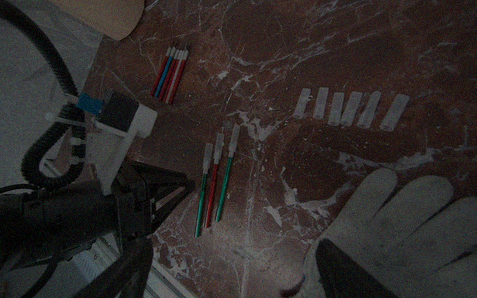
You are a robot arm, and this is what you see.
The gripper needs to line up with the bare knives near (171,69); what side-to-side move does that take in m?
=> Estimate: 0.139 meters to the left.
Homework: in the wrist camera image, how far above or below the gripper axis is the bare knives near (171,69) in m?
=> Should be 0.070 meters up.
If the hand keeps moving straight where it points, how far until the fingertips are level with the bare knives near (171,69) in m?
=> 0.344 meters more.
